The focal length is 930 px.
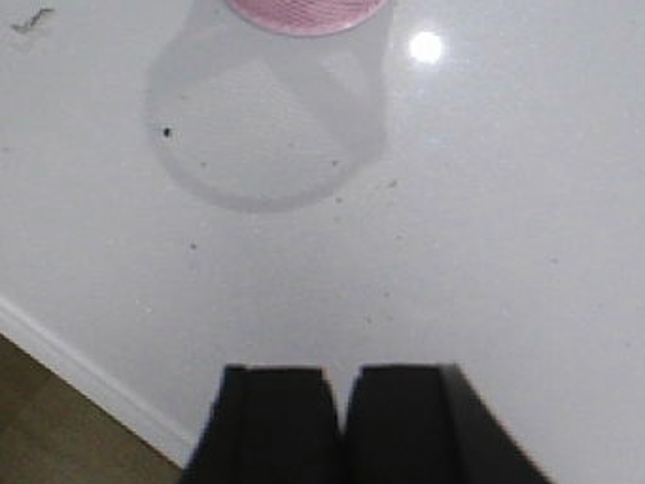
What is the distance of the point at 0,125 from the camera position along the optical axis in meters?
0.355

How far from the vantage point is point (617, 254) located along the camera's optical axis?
339 millimetres

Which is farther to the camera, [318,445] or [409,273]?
[409,273]

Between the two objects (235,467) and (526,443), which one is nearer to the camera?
(235,467)

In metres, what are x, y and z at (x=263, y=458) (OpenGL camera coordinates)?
(-0.006, -0.022, -0.098)

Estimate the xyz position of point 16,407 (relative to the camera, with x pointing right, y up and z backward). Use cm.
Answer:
(-33.3, -17.9, -103.1)

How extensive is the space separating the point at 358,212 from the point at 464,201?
4.0 cm

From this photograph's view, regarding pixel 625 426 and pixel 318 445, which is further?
pixel 625 426

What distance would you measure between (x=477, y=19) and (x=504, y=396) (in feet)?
0.500

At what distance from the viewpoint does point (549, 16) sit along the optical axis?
0.375 meters

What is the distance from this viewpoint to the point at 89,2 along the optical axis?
37.6cm

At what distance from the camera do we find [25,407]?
3.385 ft

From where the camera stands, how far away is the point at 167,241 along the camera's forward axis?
0.339 m

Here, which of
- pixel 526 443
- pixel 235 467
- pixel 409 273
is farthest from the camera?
pixel 409 273

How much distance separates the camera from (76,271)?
13.24 inches

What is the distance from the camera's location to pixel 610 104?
0.361 meters

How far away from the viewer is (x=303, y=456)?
9.8 cm

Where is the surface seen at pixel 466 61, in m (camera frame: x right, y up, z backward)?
(0.057, 0.072, -0.367)

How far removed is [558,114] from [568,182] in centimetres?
2.9

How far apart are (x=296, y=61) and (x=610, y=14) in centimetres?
13.0

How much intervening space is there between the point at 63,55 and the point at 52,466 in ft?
2.423

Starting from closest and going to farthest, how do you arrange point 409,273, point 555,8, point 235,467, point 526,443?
point 235,467 < point 526,443 < point 409,273 < point 555,8

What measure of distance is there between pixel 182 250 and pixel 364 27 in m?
0.118
